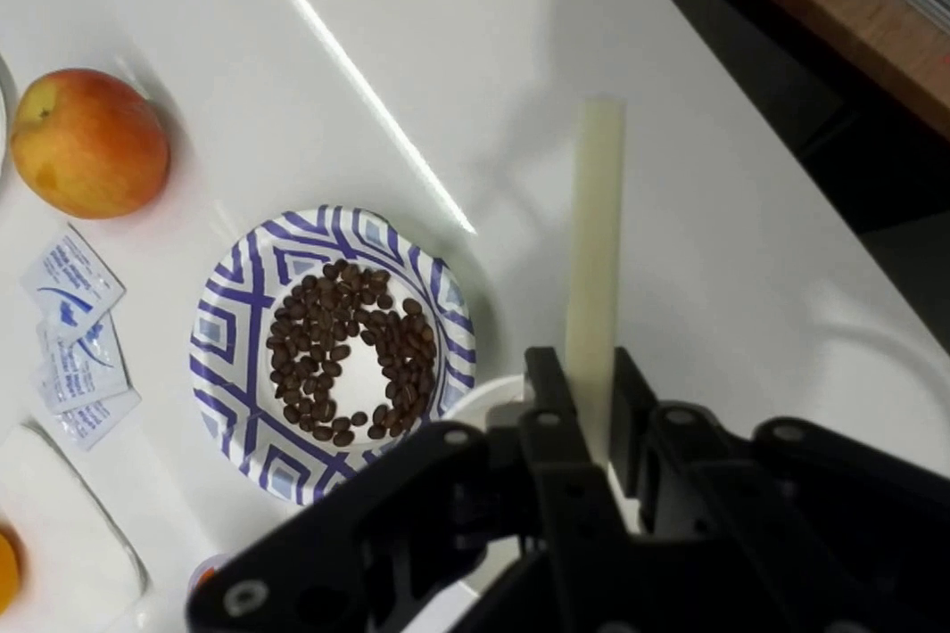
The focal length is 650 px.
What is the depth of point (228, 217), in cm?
37.9
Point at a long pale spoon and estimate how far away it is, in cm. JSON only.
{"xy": [598, 213], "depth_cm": 15.6}
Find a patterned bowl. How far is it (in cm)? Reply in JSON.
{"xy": [232, 335], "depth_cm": 36.0}
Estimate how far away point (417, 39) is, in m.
0.35
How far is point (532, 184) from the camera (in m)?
0.34
